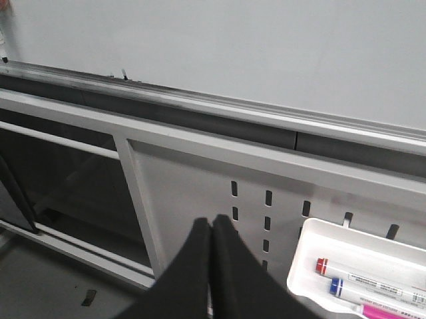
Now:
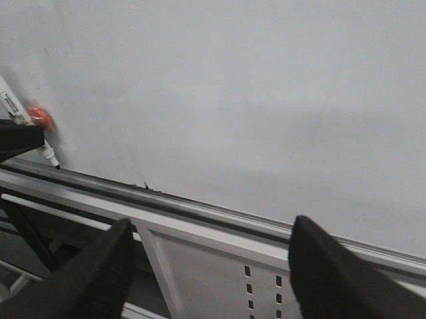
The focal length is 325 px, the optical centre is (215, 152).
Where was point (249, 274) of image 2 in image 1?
[236, 192]
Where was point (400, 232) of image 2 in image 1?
[416, 101]
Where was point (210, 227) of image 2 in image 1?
[195, 130]
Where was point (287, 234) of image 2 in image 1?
[282, 120]
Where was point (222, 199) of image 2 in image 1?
[210, 82]
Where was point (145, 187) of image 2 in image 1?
[123, 77]
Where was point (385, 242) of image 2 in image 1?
[396, 118]
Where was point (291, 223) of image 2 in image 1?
[288, 108]
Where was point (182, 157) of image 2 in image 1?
[165, 23]
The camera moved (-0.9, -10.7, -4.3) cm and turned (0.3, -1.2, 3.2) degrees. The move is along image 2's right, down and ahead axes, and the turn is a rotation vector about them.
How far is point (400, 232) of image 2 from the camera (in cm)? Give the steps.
Same point in image 1: (416, 101)
Lens distortion: small
With the camera's turn undone = (416, 101) rotated by (-0.3, 1.2, -3.2) degrees = (422, 91)
Shift in y = 91 - 232 = -141 px
Pixels from centre = 91 - 152 = -61 px
Depth = (focal length · move down - pixels from centre · move ahead) / shift = (325 · (-10.7) - (-61) · (-4.3)) / (-141) = (-3477.5 - 262.3) / (-141) = -3739.8 / (-141) = 26.5 cm
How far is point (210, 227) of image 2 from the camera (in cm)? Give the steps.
Same point in image 1: (195, 130)
Lens distortion: small
With the camera's turn undone = (195, 130) rotated by (-0.3, 1.2, -3.2) degrees = (201, 133)
Shift in y = 133 - 227 = -94 px
Pixels from centre = 133 - 152 = -19 px
Depth = (focal length · move down - pixels from centre · move ahead) / shift = (325 · (-10.7) - (-19) · (-4.3)) / (-94) = (-3477.5 - 81.7) / (-94) = -3559.2 / (-94) = 37.9 cm
